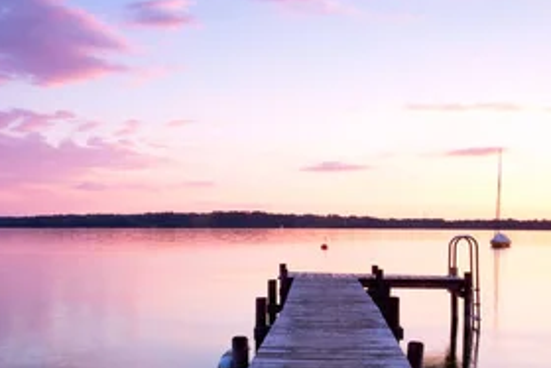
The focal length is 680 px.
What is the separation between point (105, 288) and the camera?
4036 centimetres

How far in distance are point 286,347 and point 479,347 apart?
14.8m

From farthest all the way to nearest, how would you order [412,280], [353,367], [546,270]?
[546,270], [412,280], [353,367]

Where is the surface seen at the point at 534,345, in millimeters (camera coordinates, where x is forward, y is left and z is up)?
(23343, -9278, -5806)

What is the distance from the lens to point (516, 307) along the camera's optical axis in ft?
109

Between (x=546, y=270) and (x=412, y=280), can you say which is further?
(x=546, y=270)

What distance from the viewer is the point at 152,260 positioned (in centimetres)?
6423

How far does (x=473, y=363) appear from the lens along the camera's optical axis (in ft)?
68.0

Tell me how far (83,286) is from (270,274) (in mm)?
15604

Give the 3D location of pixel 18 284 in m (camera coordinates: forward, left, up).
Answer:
(42.15, 15.59, -6.23)

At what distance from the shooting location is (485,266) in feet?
204

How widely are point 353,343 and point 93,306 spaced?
2418 centimetres

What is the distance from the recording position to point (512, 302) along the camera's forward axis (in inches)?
1403

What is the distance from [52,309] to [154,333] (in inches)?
314

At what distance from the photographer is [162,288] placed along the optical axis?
133 feet

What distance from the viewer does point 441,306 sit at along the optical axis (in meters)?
34.8

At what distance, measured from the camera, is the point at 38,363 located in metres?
20.2

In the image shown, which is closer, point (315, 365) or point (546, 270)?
point (315, 365)

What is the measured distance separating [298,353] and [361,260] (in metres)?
57.9

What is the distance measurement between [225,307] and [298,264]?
2929cm

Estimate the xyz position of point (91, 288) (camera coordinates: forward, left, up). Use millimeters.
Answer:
(40327, 10760, -6228)

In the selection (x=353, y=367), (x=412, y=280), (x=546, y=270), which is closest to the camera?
(x=353, y=367)
